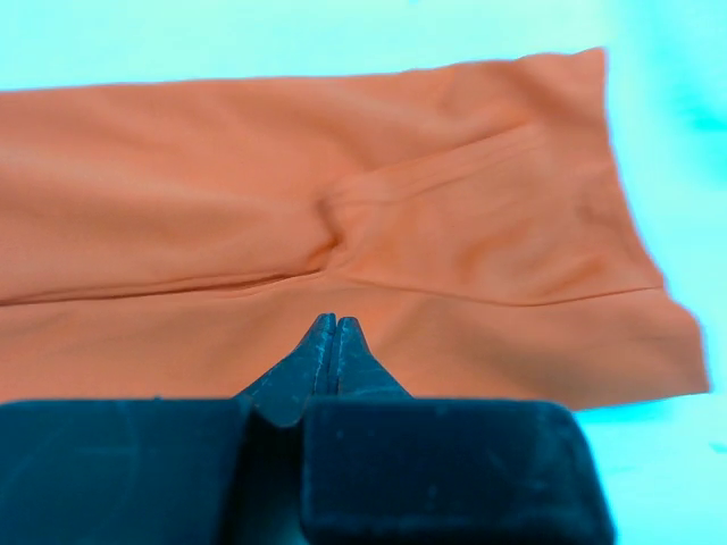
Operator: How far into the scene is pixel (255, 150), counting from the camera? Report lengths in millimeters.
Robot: 263 millimeters.
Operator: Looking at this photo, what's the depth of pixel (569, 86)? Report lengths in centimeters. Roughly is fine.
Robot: 32 centimeters.
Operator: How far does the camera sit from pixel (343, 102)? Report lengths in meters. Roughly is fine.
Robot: 0.28 meters.
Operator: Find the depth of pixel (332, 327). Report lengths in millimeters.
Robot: 133 millimeters.
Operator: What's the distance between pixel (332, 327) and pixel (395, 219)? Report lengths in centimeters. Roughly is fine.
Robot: 14 centimeters.
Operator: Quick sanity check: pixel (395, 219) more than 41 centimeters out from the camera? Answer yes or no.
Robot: No.
